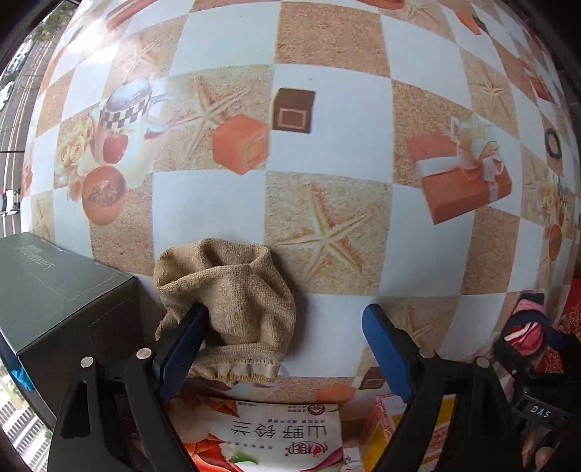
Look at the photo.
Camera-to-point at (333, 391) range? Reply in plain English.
I'd estimate 6.4 inches.

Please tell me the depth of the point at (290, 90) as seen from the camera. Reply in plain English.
Roughly 4.4 inches.

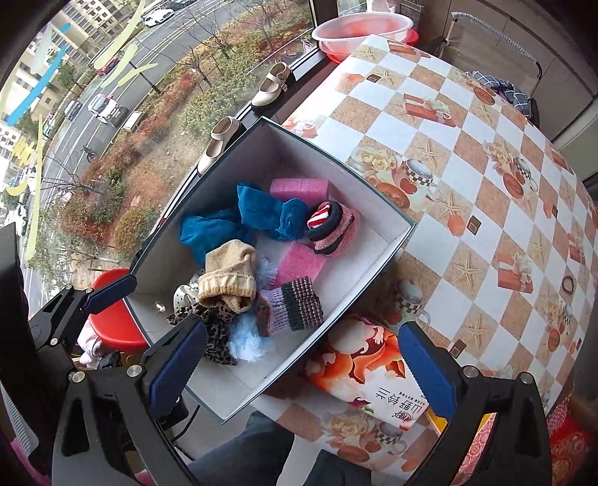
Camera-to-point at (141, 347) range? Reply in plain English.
I'd estimate 15.7 inches.

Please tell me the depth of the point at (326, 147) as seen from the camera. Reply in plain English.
Roughly 12.3 inches.

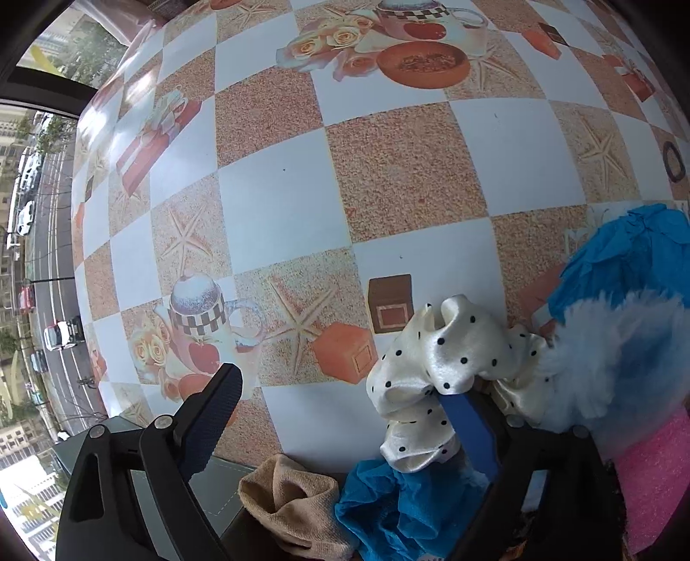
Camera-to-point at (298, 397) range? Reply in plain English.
I'd estimate 5.3 inches.

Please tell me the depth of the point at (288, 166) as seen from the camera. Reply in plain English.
Roughly 5.1 inches.

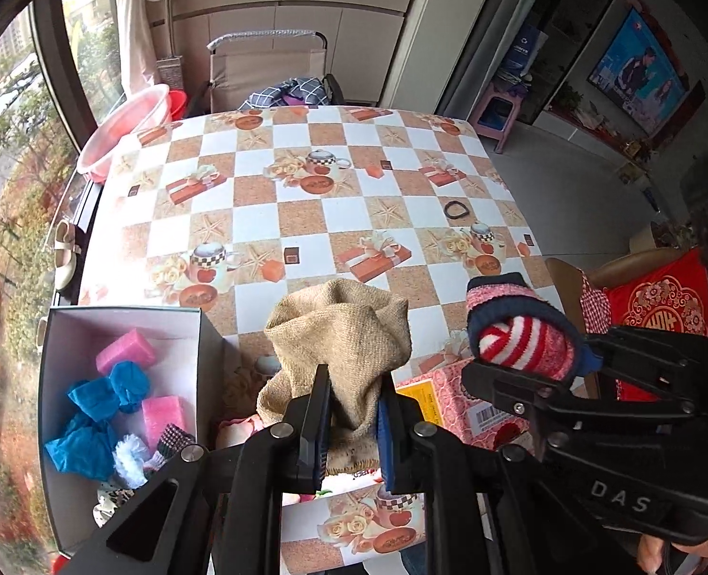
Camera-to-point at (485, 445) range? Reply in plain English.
I'd estimate 6.8 inches.

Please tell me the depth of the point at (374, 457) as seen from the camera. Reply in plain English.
Roughly 4.1 inches.

